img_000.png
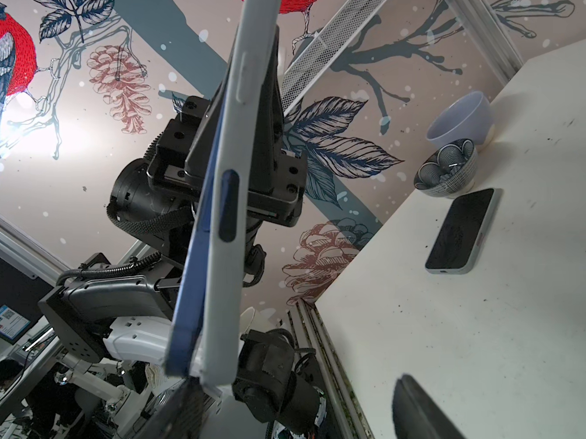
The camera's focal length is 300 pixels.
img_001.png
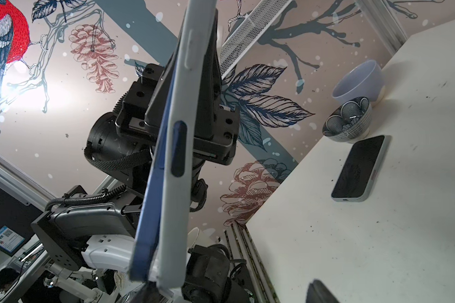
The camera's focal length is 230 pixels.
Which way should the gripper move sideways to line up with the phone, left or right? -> Right.
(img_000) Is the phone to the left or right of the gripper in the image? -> Right.
